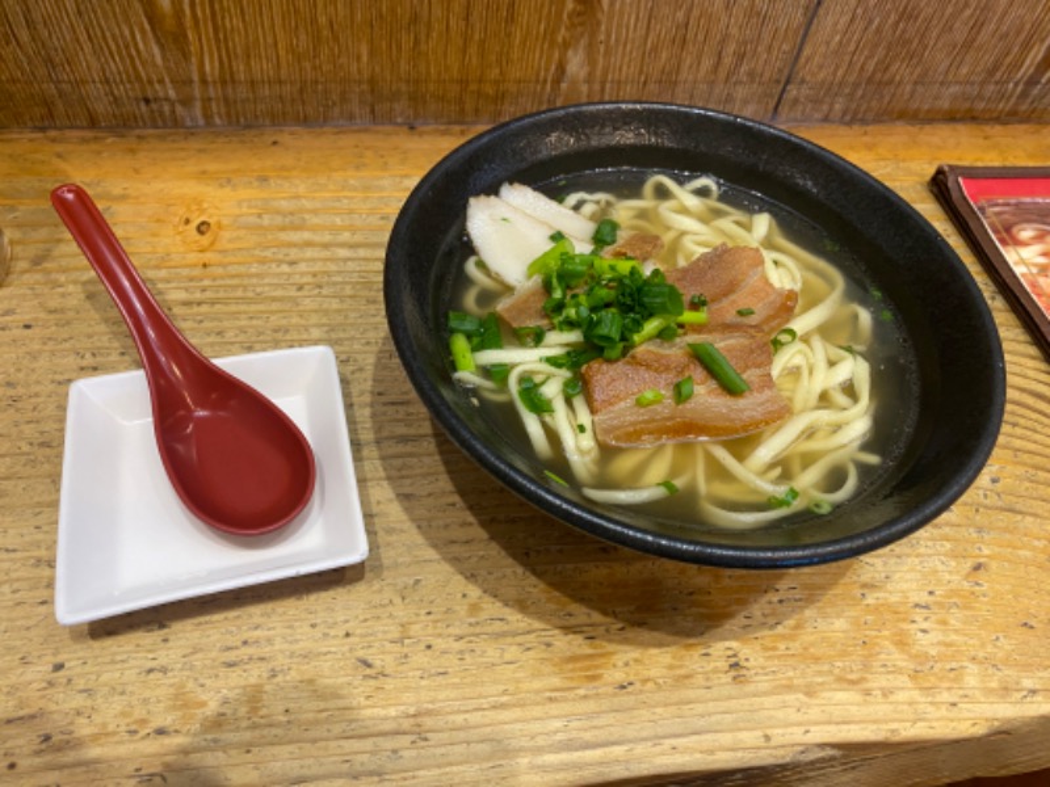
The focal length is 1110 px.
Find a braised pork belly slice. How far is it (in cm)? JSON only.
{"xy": [692, 412], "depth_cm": 39.1}
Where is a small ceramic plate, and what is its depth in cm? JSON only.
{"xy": [155, 524], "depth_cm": 37.3}
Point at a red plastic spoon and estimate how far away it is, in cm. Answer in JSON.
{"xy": [198, 403], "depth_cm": 39.6}
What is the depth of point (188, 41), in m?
0.471
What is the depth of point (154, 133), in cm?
50.1
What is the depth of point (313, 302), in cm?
45.4
